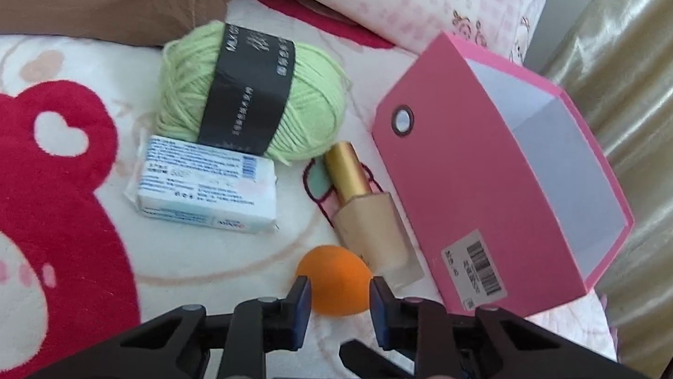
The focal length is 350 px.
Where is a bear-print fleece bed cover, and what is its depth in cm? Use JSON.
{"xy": [47, 205], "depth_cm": 13.7}
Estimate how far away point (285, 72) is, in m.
0.174
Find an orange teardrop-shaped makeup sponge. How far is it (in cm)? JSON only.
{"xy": [335, 279], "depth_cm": 17.5}
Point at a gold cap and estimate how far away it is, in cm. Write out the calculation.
Pixel: (347, 172)
Edge pixels: (329, 177), (361, 165)
Size in the image = √((361 − 329)² + (177 − 165)²) = 34 px
Physical size ≈ 2.4 cm
Distance from the camera = focal length × physical size / size in the image = 350 × 2.4 / 34 = 24.7 cm
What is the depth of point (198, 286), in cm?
16.8
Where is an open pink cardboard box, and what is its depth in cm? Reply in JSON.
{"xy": [483, 196], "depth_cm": 21.0}
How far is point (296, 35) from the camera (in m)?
0.298
